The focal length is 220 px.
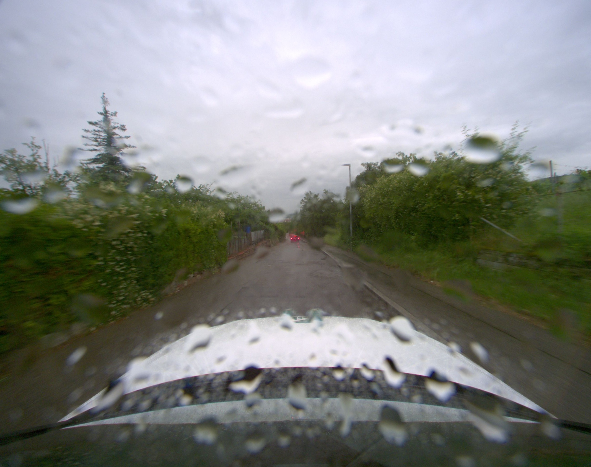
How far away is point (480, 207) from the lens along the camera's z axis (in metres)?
5.75

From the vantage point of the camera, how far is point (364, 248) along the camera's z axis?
42.2 ft

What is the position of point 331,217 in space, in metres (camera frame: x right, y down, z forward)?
(4.97, -2.27, 34.36)

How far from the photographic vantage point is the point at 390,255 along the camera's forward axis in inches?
332

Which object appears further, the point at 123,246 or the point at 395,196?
the point at 395,196

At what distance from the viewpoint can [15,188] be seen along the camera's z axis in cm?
1030

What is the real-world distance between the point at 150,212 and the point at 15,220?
2.03m

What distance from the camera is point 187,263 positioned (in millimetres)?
7076

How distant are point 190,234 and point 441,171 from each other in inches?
315

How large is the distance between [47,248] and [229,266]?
767 cm

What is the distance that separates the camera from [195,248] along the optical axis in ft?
24.6

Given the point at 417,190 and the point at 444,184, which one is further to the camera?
the point at 417,190

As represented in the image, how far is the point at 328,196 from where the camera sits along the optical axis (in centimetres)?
3384

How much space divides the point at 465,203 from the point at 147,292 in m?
8.15

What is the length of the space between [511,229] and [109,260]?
9.01 m

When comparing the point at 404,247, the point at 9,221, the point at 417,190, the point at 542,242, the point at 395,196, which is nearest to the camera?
the point at 9,221

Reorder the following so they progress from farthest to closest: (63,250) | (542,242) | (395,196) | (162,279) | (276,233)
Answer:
(276,233) → (395,196) → (162,279) → (542,242) → (63,250)

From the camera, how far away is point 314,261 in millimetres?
12289

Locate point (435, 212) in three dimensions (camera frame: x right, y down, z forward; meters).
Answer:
(4.22, -0.61, 6.85)

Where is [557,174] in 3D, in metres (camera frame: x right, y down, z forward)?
(13.85, -3.06, 11.86)

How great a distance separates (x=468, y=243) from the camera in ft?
19.0

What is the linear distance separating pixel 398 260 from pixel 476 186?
3006 millimetres

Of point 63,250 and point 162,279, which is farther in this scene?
point 162,279
